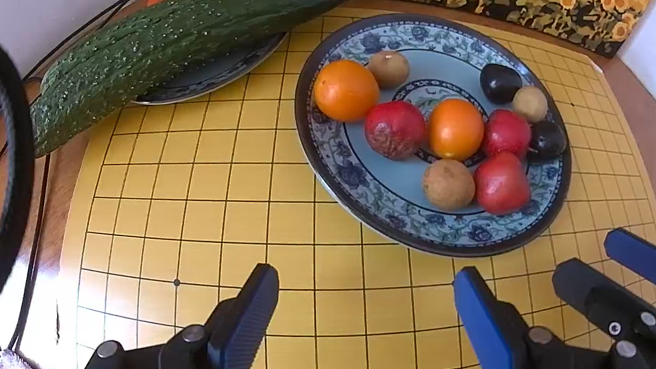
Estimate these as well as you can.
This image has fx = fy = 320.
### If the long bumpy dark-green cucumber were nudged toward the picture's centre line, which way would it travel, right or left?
right

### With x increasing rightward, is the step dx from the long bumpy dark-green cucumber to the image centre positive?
yes

